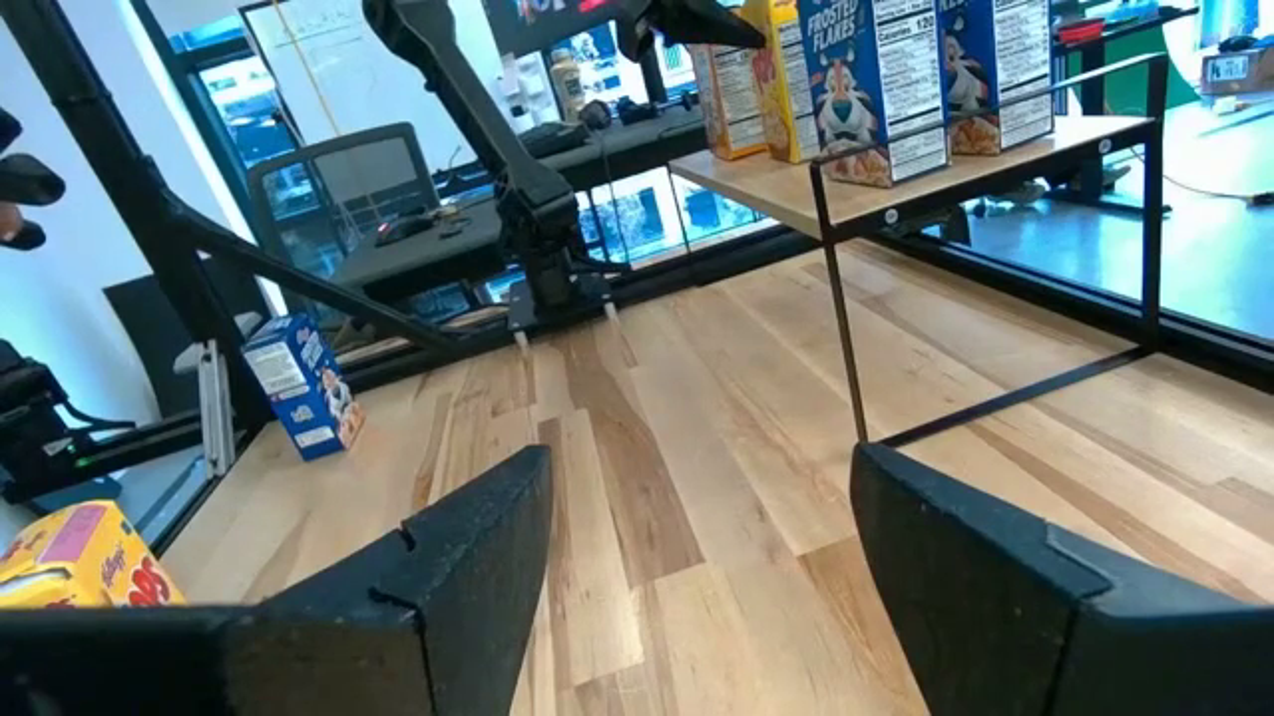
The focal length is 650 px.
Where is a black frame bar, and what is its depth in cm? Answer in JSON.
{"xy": [1143, 136], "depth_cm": 35.3}
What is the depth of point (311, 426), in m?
0.591
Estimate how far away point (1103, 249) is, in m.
2.213
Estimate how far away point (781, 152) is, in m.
0.532
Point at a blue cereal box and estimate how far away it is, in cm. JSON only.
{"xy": [872, 60], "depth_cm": 34.3}
